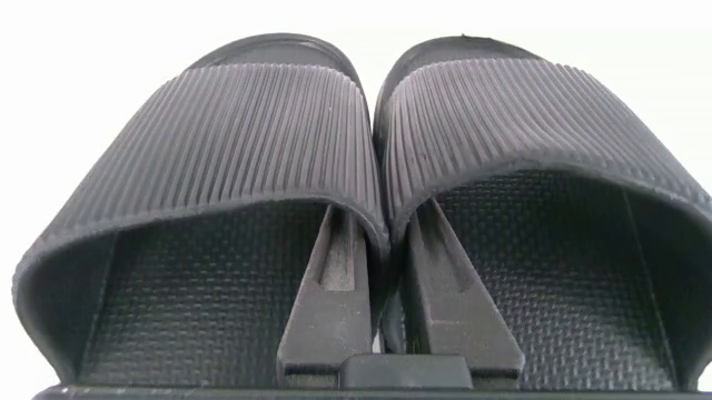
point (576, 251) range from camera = 11 cm
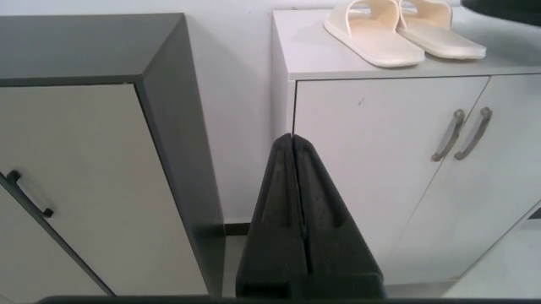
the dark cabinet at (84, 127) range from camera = 36 cm
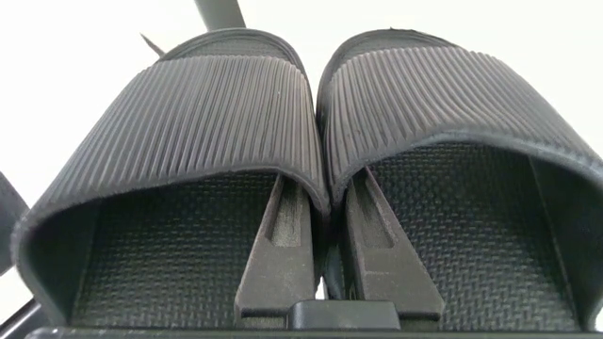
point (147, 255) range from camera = 10 cm
